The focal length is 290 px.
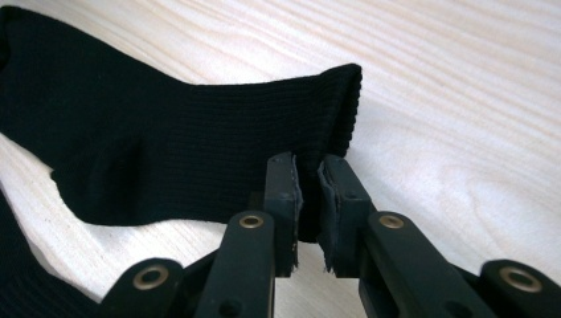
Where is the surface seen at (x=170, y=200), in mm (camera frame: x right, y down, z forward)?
(-50, 19, 132)

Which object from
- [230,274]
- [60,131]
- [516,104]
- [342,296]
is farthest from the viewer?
[60,131]

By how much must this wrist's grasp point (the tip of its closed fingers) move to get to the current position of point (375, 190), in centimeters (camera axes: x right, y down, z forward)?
(3.7, 0.9, 2.5)

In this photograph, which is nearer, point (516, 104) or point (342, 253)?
point (342, 253)

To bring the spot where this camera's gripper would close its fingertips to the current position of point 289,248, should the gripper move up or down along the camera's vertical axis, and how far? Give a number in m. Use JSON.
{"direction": "down", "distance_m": 0.017}

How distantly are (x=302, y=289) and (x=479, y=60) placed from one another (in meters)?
0.152

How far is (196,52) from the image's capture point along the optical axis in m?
0.182

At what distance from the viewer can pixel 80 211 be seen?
0.142 meters

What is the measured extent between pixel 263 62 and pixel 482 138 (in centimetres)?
12.3

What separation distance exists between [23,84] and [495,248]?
0.282 meters

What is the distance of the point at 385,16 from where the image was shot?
0.568 feet

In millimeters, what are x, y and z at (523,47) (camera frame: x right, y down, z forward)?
(132, -60, 155)

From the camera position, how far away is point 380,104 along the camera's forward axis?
15.3 centimetres

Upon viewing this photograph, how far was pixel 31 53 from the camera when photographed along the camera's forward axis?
0.193 meters

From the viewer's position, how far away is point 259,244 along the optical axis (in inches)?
2.46

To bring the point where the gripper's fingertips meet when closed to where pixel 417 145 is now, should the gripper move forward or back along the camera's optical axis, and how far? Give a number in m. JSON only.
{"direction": "forward", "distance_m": 0.031}

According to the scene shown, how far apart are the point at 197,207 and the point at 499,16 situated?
0.640 ft

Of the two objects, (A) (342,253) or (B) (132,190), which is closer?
(A) (342,253)

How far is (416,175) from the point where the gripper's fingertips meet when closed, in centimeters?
6.2

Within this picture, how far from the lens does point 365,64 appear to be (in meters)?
0.163

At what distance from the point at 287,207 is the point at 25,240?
6.28 inches

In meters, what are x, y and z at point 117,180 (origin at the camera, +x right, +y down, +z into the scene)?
(-0.077, 0.010, 0.135)

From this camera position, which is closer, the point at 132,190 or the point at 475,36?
the point at 132,190

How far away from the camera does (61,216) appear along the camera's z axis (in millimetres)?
154

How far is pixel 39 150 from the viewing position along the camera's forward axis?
6.62 inches

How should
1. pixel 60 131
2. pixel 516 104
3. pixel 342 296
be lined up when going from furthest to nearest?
pixel 60 131
pixel 516 104
pixel 342 296
